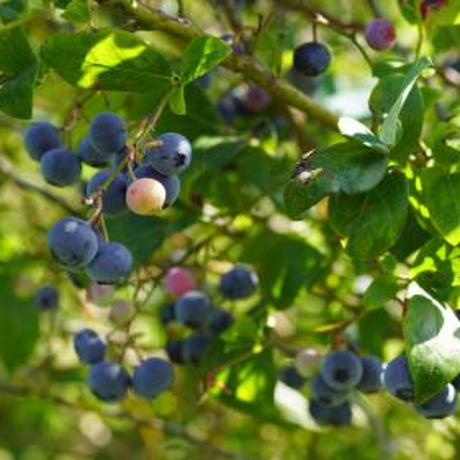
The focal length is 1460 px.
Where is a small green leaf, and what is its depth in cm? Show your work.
Position in the image: (431, 342)
Edge pixels: (426, 292), (436, 393)
Span in the image = √((436 - 426)² + (393 - 292)²) = 101 px
True span ≈ 2.8 cm
Distance from the camera = focal length × true span / span in the image = 1460 × 2.8 / 101 = 40.5 cm
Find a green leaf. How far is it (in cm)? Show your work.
Position in the image: (107, 61)
Edge pixels: (43, 49), (171, 74)
Span in the image = √((171 - 43)² + (74 - 49)²) = 130 px
True span ≈ 3.6 cm
Distance from the camera = focal length × true span / span in the image = 1460 × 3.6 / 130 = 40.4 cm
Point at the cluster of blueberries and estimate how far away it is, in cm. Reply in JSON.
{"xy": [452, 388], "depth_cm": 43.3}
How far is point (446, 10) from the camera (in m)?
0.457
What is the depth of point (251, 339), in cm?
49.0
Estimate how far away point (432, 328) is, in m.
0.405
